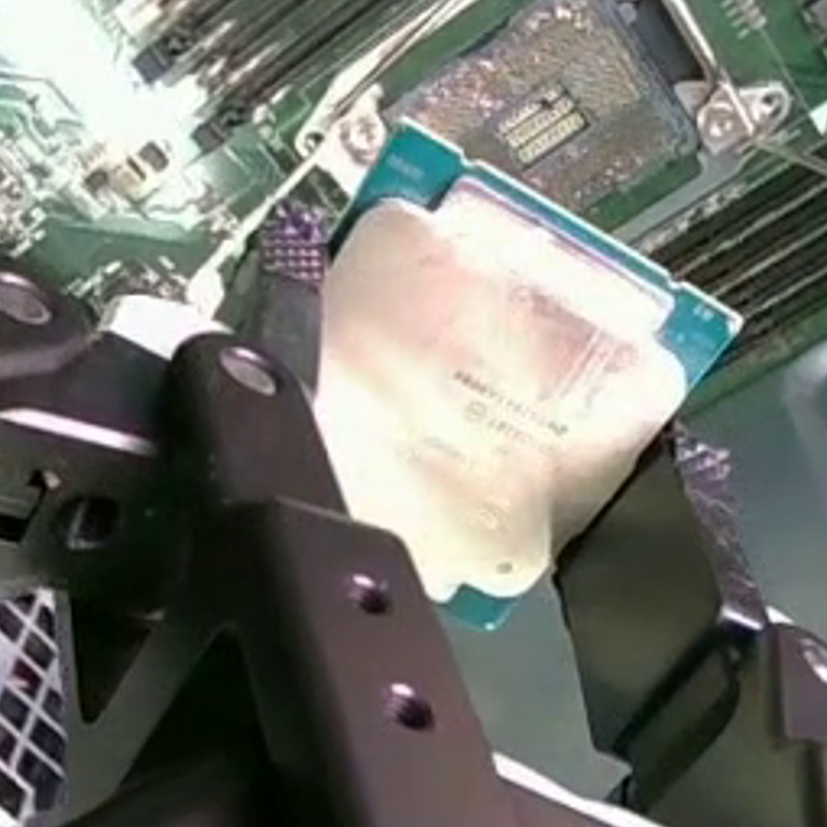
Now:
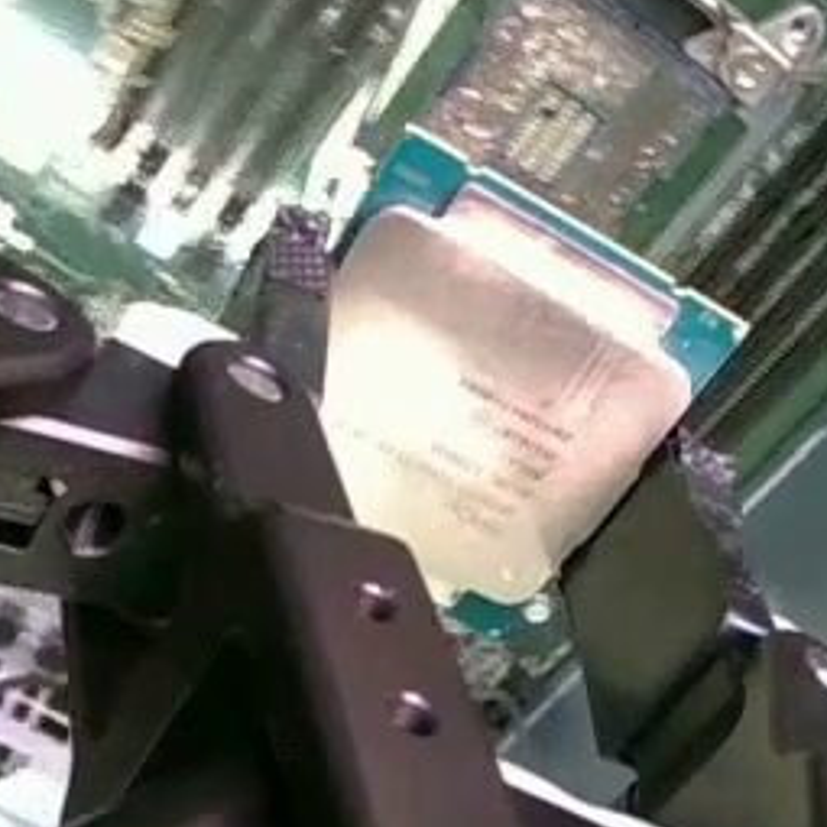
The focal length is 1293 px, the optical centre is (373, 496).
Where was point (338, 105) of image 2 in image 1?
[372, 37]
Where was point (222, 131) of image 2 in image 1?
[262, 22]
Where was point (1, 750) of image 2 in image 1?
out of view
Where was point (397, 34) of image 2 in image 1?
out of view
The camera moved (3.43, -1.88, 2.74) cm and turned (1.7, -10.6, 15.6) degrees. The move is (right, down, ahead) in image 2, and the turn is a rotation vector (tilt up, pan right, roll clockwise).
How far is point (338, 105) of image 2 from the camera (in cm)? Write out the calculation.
Same point in image 1: (372, 37)
Lens distortion: small
Without the rotation = (372, 37) rotated by (-1.7, 10.6, -15.6) degrees = (490, 61)
Disparity in x = 490 - 338 = 152 px
Pixels from centre = 490 - 373 = 117 px
Depth = (focal length * move right - pixels from centre * move ahead) / disparity = (1293 * 3.43 - 117 * 2.74) / 152 = (4434.99 - 320.58) / 152 = 4114.41 / 152 = 27.1 cm
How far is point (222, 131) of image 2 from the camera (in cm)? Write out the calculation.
Same point in image 1: (262, 22)
Lens distortion: small
Without the rotation = (262, 22) rotated by (-1.7, 10.6, -15.6) degrees = (382, 82)
Disparity in x = 382 - 222 = 160 px
Pixels from centre = 382 - 373 = 9 px
Depth = (focal length * move right - pixels from centre * move ahead) / disparity = (1293 * 3.43 - 9 * 2.74) / 160 = (4434.99 - 24.66) / 160 = 4410.33 / 160 = 27.6 cm
